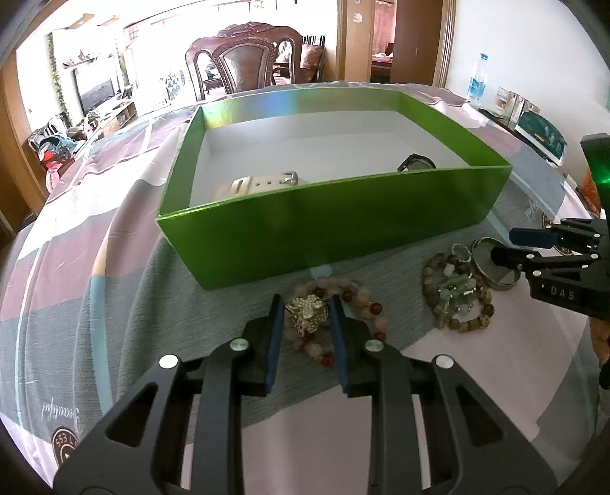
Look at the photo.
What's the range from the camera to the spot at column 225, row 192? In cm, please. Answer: 13.9 centimeters.
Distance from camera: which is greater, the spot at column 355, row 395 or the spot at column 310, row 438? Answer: The spot at column 310, row 438.
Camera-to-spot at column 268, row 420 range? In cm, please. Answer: 10.0 centimeters.
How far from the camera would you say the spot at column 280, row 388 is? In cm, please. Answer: 11.2 centimeters.
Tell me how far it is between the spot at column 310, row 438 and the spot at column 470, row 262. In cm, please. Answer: 18.0 centimeters.
